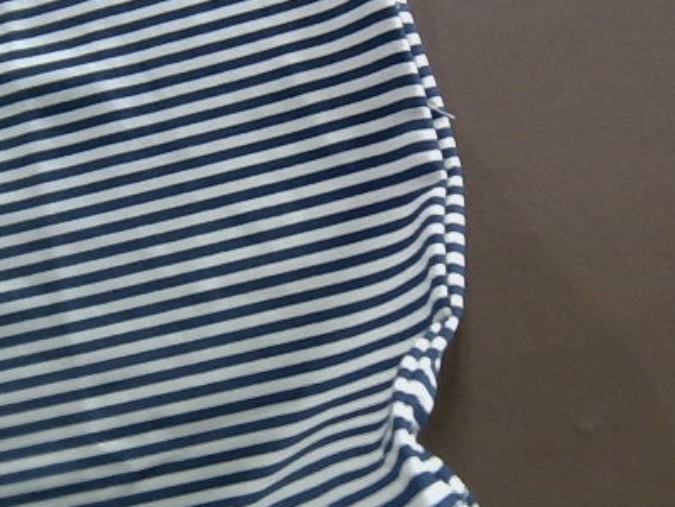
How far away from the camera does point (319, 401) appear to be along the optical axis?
21.3cm

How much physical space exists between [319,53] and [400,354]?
88mm

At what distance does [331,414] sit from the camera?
0.689 ft

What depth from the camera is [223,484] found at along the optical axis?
0.21 metres

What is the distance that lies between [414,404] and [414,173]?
0.06 metres

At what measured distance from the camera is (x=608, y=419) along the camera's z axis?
0.20 metres

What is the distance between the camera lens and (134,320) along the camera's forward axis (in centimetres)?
22.4

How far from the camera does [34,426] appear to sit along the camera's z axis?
0.743ft

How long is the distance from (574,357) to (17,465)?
0.15 metres

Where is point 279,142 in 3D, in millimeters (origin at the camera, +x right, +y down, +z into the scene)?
(-16, -32, 222)

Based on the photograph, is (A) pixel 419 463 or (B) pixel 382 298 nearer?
(A) pixel 419 463

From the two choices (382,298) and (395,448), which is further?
(382,298)

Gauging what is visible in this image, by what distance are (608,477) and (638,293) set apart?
0.05 meters

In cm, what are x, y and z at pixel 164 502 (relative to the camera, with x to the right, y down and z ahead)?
(-4.6, 6.7, 21.9)

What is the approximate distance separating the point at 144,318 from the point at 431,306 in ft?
0.26

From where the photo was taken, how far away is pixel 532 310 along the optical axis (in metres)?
0.21

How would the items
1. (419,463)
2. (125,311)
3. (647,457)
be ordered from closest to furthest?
(419,463) < (647,457) < (125,311)

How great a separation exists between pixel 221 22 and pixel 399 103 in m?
0.06

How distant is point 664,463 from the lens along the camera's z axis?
202 mm

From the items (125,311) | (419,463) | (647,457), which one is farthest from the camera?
(125,311)

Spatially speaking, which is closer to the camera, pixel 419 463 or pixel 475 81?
pixel 419 463

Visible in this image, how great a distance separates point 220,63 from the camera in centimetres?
22.7

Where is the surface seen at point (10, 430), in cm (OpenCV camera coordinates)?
(-9.0, 4.9, 22.8)
